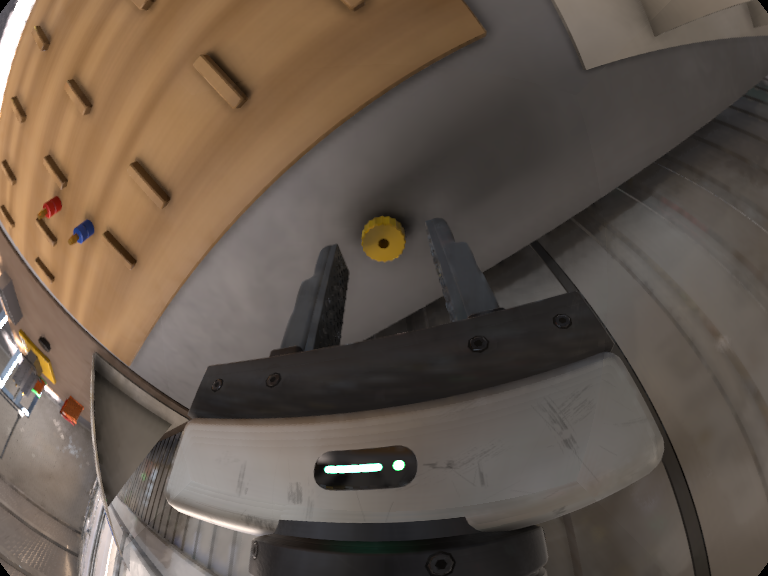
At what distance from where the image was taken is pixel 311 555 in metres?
0.026

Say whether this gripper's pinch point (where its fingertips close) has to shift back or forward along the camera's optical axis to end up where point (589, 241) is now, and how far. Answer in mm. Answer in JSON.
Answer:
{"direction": "forward", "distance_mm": 22}

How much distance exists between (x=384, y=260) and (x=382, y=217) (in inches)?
1.01

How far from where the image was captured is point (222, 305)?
20.8 cm

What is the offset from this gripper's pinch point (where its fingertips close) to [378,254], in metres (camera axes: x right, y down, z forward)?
(-0.004, 0.002, 0.014)

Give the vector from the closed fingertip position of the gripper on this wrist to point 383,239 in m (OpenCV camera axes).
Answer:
(-0.001, -0.008, 0.022)

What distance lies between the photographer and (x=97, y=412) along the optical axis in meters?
0.263

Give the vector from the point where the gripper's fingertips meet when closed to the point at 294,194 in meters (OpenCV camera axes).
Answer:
(-0.054, -0.034, 0.005)

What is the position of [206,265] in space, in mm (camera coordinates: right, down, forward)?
(-133, -17, 184)

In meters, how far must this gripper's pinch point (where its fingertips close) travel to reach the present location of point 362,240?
0.017

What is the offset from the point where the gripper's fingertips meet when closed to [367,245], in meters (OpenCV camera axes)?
(-0.010, -0.003, 0.011)

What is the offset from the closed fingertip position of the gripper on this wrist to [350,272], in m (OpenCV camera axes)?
(-0.023, 0.011, 0.040)

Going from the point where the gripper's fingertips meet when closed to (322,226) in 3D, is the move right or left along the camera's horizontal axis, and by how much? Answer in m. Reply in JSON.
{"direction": "left", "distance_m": 0.039}

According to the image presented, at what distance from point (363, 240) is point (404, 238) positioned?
0.023 metres

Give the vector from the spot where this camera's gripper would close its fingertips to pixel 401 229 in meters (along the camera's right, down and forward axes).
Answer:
(0.009, -0.011, 0.007)

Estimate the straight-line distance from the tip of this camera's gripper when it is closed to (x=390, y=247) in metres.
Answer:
0.012

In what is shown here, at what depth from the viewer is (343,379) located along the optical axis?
2.41 inches

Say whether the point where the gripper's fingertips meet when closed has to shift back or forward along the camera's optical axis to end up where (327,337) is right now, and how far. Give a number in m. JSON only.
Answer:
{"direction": "back", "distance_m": 0.046}

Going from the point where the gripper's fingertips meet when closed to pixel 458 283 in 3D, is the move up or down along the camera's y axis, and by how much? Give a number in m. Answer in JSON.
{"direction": "down", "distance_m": 0.020}

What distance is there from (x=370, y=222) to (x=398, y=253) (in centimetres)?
2.4
